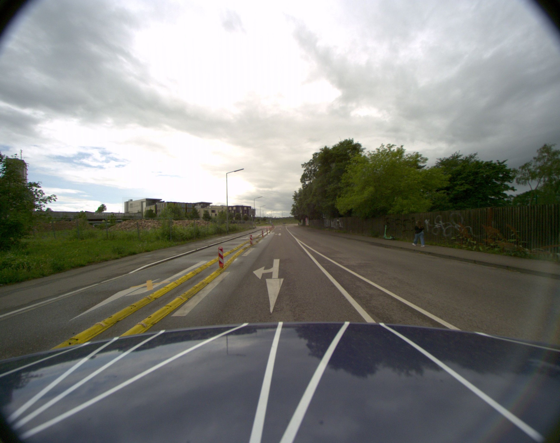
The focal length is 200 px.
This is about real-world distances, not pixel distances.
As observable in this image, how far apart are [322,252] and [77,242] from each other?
18.7m

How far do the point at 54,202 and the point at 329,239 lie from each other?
19.6 metres

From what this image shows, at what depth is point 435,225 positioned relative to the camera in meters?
12.1

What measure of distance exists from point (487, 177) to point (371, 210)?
53814 mm

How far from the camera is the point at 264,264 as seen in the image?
7.82 meters

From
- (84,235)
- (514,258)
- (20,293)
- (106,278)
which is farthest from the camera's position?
(84,235)

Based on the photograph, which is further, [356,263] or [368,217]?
[368,217]

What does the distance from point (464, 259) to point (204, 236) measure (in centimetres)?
1932

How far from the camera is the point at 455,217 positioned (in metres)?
10.8

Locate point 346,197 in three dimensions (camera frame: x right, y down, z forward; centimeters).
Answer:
(660, -269, 1997)

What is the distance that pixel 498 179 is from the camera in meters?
44.3

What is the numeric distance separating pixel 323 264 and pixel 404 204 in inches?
396

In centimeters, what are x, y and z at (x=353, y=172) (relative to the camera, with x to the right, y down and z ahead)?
(732, -513, 1978)

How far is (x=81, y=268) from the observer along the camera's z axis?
7198 millimetres

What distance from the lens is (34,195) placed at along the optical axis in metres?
11.0

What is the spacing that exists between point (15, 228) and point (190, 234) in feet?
29.9

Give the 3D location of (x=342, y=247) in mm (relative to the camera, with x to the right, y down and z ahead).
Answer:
(3982, 1574, 12739)

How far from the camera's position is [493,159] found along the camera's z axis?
4576 cm

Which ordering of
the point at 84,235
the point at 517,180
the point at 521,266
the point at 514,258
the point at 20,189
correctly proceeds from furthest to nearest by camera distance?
the point at 517,180 > the point at 84,235 > the point at 20,189 > the point at 514,258 > the point at 521,266

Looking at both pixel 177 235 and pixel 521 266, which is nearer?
pixel 521 266

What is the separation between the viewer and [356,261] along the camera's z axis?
828 cm

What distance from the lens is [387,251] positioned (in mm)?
11462

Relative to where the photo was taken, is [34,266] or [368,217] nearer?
[34,266]
